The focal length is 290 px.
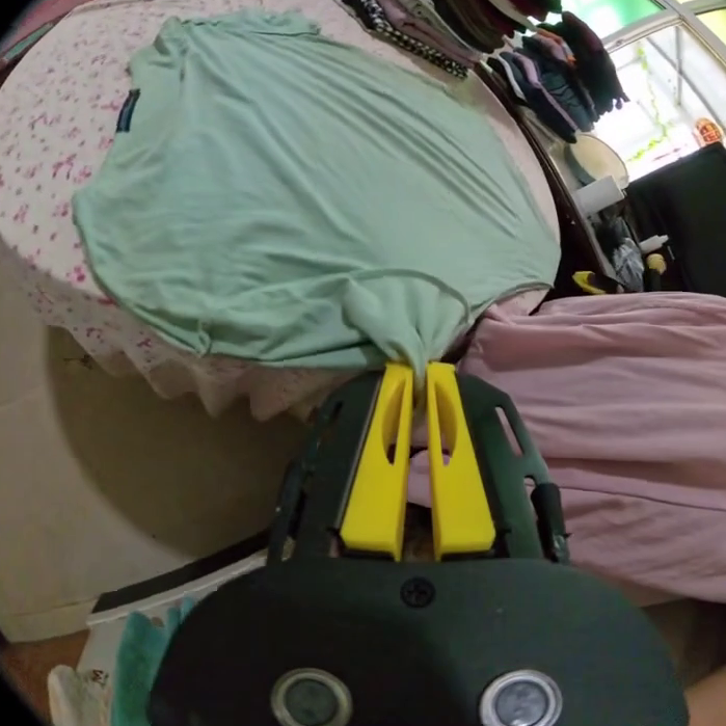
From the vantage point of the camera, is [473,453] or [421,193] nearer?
[473,453]

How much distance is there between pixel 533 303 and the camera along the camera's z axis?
33.1 centimetres

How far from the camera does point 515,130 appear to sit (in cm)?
56.6

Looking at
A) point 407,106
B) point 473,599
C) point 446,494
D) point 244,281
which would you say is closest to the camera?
point 473,599

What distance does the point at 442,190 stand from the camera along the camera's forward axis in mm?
288

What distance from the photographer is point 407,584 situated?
4.7 cm

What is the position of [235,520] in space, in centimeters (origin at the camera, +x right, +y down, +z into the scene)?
(-36.8, 42.3, 71.0)

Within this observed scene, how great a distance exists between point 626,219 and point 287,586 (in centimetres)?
127.3

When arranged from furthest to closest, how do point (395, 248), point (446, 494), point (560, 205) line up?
point (560, 205) → point (395, 248) → point (446, 494)

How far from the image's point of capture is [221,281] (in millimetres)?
161

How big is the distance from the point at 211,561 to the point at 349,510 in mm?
821

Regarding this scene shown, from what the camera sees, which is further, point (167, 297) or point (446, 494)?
point (167, 297)

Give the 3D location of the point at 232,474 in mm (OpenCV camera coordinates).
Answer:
(-374, 301, 753)

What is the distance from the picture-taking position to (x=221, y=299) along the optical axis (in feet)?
0.520

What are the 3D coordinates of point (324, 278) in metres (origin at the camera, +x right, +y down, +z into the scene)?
(-0.027, -0.056, 0.193)

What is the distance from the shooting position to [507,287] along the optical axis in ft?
1.000

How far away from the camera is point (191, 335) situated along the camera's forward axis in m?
0.150

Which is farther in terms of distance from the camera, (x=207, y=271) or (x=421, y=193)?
(x=421, y=193)

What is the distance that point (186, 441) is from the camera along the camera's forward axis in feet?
2.322

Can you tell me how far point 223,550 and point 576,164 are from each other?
1.615 meters

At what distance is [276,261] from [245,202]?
0.163 feet

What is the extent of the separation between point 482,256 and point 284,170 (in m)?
0.221

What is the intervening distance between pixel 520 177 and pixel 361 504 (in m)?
0.622
